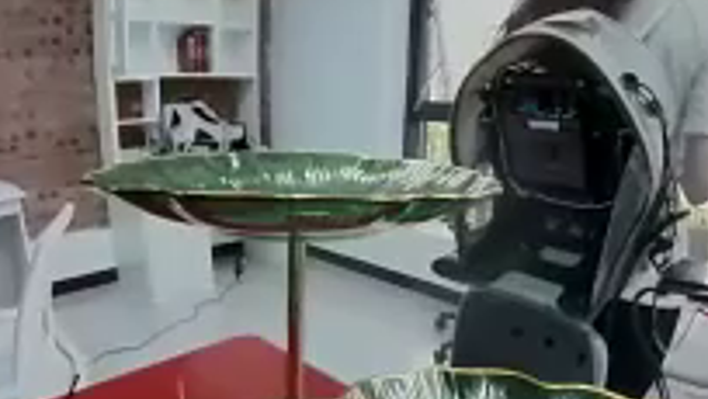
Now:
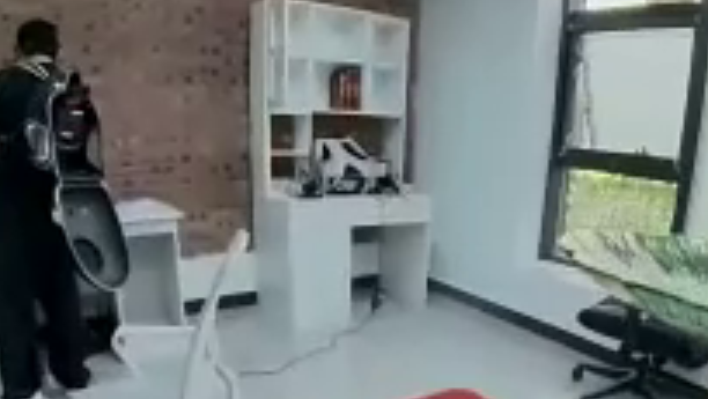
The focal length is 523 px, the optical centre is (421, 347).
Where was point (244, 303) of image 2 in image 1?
[103, 281]
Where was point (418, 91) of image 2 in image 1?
[271, 51]
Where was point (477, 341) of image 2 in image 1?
[341, 300]
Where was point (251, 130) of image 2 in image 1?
[96, 100]
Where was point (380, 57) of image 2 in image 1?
[229, 17]
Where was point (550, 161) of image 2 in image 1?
[405, 116]
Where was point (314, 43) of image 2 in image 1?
[158, 6]
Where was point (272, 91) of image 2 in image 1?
[116, 58]
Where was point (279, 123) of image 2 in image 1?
[125, 90]
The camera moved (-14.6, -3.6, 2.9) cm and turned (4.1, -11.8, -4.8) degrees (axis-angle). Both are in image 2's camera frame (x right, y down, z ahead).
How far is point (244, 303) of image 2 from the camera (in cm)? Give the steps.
Same point in image 1: (103, 281)
Lens distortion: too large to triangulate
Depth by eye ≈ 349.7 cm
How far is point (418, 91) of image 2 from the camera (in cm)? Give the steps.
Same point in image 1: (271, 51)
Lens distortion: too large to triangulate
Depth by eye ≈ 364.2 cm
